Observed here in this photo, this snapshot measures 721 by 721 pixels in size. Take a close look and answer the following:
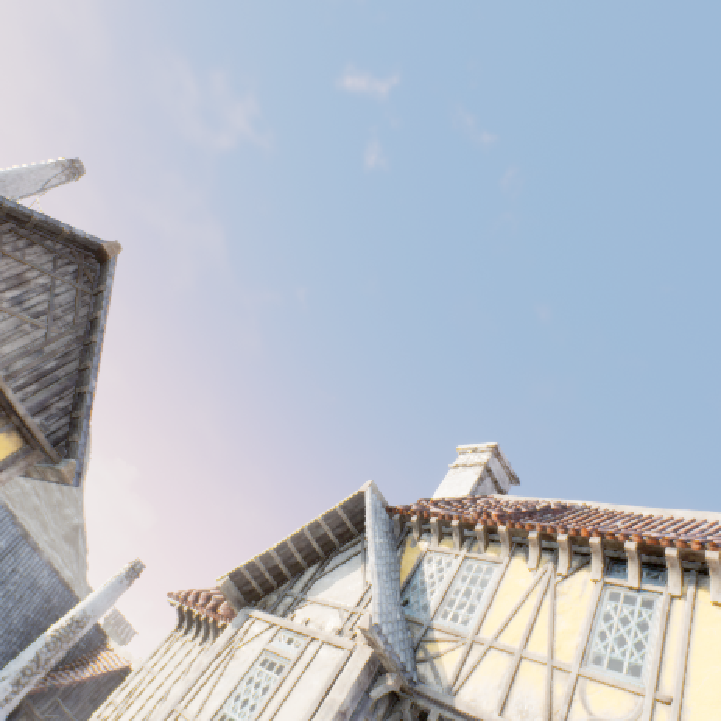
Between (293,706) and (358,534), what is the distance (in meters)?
3.78

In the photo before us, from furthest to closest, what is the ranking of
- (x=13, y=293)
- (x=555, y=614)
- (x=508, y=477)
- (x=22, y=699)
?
(x=22, y=699)
(x=508, y=477)
(x=13, y=293)
(x=555, y=614)

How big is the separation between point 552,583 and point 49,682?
18.5 meters

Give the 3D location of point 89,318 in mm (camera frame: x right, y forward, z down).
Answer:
(-5528, 9986, -890)

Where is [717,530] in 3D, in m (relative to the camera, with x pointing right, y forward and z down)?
(6.33, 9.33, 2.96)

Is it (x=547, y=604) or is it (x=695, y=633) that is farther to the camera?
(x=547, y=604)

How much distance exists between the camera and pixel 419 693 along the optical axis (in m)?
7.72

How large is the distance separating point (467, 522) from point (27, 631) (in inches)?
714

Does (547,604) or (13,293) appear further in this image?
(13,293)

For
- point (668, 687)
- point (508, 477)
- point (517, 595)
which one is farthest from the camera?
point (508, 477)

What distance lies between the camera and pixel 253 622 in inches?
405

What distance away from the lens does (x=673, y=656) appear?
21.7ft

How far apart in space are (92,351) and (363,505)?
6.47m

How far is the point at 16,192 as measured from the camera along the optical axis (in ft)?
45.4

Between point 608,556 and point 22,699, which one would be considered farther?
point 22,699

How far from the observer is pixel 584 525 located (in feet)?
32.8

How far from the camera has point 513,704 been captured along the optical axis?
23.0 ft

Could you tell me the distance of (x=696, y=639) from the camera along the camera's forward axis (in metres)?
6.64

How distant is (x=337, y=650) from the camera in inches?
333

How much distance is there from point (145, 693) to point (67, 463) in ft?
22.2

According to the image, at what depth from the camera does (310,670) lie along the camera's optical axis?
330 inches

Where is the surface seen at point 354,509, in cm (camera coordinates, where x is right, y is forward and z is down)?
(-15, 1128, 322)

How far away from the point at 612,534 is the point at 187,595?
38.4 feet
